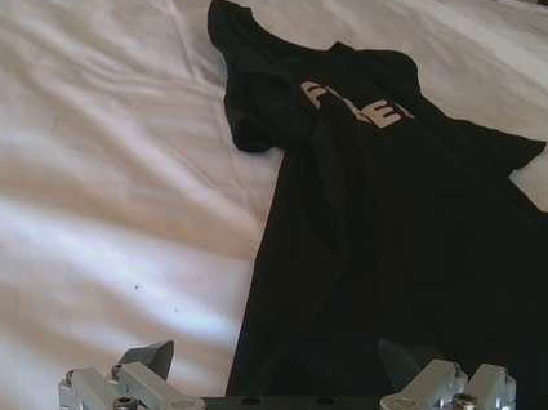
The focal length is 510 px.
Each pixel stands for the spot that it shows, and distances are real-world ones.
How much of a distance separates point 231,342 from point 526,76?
1.070m

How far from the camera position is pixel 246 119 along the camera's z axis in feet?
1.497

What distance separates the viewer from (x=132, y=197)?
1.212 ft

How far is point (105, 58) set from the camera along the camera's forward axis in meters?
0.558

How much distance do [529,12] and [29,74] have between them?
1.871 metres

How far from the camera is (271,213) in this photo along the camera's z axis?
1.246 ft

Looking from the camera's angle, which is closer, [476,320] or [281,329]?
[281,329]

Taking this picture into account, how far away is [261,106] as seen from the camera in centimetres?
48.5

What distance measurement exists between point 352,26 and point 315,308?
85.1cm

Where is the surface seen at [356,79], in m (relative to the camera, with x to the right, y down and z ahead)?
(0.116, -0.178, 0.741)

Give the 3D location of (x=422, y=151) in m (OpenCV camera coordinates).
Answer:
(0.167, -0.060, 0.586)

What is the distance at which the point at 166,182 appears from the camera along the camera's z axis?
39.6 centimetres

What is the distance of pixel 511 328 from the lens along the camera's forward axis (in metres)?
0.363

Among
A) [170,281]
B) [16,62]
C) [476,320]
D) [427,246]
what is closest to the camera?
[170,281]

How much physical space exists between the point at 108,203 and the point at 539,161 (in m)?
0.568

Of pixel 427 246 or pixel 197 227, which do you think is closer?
pixel 197 227

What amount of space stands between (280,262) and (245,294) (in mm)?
34

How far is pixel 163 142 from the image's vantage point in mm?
437

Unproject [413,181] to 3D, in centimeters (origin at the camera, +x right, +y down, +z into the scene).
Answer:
(13.9, -2.3, 51.8)

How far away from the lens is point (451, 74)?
972 mm

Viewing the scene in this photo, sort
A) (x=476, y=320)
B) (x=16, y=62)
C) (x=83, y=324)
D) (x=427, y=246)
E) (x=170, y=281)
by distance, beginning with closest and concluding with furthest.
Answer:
1. (x=83, y=324)
2. (x=170, y=281)
3. (x=476, y=320)
4. (x=427, y=246)
5. (x=16, y=62)

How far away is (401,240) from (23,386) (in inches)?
11.31

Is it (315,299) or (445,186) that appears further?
(445,186)
